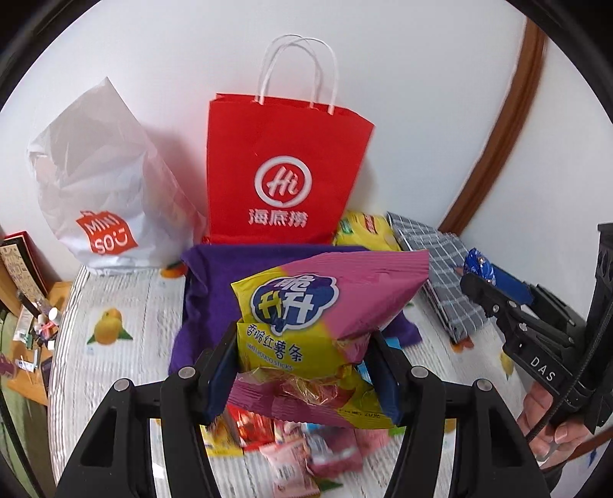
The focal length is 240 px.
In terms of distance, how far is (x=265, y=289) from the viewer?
9.8cm

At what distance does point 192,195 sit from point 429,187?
0.577m

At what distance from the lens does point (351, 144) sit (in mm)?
304

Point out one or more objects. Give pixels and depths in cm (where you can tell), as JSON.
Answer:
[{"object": "red paper bag", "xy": [284, 169], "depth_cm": 31.9}, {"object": "table cloth", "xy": [115, 368], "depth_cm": 22.7}, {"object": "white plastic bag", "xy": [96, 184]}, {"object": "purple towel", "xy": [207, 291], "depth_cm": 34.2}]

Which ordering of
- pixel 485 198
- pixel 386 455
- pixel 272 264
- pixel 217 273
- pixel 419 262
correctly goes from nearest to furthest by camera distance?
pixel 419 262, pixel 386 455, pixel 217 273, pixel 272 264, pixel 485 198

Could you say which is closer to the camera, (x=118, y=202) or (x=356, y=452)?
(x=356, y=452)

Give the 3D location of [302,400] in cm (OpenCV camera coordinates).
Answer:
(0.0, 6.3, 9.7)

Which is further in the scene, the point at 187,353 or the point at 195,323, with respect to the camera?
the point at 195,323

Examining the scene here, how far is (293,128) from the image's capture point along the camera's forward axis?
0.897 ft

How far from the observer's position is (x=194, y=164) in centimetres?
36.5

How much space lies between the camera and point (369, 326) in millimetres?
82

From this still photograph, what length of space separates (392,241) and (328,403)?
0.477 m

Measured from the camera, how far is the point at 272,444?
20.8 cm

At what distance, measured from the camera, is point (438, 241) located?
1.927 feet

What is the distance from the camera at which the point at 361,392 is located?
0.088 meters

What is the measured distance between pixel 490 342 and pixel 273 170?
1.885 ft

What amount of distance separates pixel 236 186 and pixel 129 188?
156 mm

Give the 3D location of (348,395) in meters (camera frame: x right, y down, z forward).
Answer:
(0.020, 0.055, 0.088)
